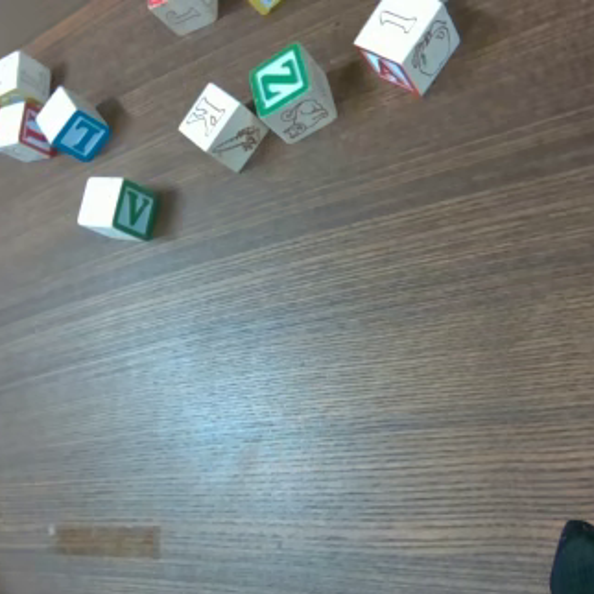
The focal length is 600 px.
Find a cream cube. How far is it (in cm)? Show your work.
Position in the image: (224, 128)
Opposite edges: (194, 106), (253, 148)
Apparent span = √((253 - 194)² + (148 - 106)²) = 72 px
Physical span ≈ 3.7 cm
Depth = focal length · physical span / apparent span = 600 · 3.7 / 72 = 30.8 cm
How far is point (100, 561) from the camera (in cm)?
33.6
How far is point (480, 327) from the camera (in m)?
0.247
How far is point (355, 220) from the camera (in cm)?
28.7
